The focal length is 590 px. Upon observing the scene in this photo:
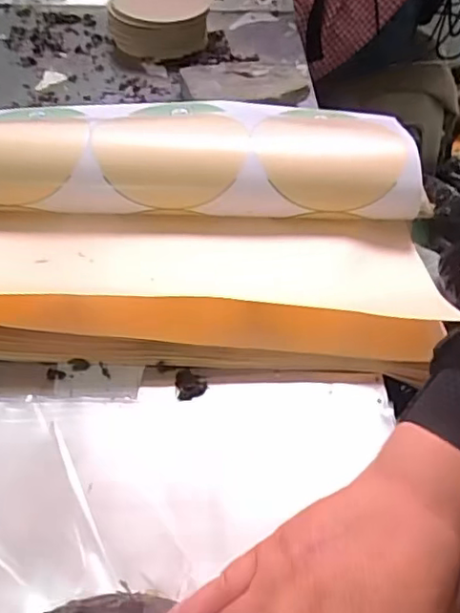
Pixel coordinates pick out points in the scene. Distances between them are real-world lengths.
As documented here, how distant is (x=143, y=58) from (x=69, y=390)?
60.2cm

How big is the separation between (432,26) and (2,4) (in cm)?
82.6

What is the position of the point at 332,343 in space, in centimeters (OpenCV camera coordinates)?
(8.3, 3.0, 47.6)

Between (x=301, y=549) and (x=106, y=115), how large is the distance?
0.530 m

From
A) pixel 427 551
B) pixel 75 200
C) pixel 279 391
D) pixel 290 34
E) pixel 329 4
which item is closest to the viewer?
pixel 427 551

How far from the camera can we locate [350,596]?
0.848ft

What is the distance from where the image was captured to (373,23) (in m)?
1.055

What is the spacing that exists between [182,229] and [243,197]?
70 mm

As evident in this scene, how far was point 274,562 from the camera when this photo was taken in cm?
27.9

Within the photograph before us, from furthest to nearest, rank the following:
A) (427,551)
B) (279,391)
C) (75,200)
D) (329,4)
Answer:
1. (329,4)
2. (75,200)
3. (279,391)
4. (427,551)

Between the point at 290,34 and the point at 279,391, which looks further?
the point at 290,34

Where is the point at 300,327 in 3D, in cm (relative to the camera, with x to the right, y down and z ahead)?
(5.6, 1.7, 47.3)

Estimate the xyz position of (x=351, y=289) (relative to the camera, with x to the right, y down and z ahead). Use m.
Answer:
(0.110, -0.015, 0.531)

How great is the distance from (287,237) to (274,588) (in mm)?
384

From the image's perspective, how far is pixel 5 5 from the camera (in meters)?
1.007

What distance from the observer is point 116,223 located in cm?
60.3

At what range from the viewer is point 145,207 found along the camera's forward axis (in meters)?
0.598

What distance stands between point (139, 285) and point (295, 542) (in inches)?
12.27

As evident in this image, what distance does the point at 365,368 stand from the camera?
1.569ft

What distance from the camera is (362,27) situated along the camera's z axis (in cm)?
105.6

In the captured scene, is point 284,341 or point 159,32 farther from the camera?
point 159,32

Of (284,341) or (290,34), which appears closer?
(284,341)

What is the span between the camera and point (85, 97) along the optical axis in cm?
78.3
